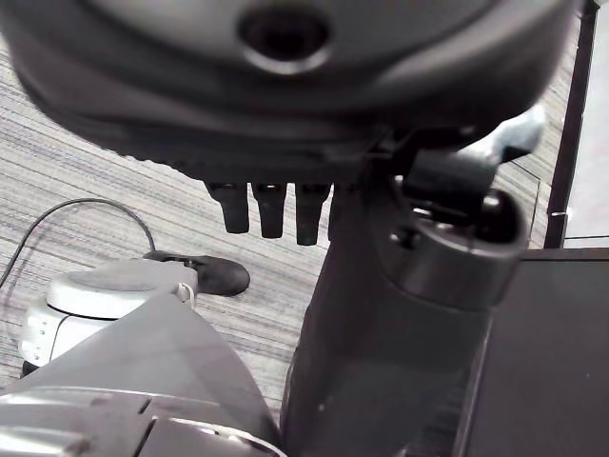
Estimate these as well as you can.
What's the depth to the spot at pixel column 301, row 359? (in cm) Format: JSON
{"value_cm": 9.7}

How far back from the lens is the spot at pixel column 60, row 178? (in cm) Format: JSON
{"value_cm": 51.1}

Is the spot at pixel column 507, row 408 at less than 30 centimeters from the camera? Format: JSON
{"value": false}

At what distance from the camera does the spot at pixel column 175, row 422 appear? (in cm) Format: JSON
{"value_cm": 9.6}

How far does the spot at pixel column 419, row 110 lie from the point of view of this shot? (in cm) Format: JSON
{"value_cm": 4.4}

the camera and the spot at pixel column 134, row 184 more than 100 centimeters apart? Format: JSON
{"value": false}

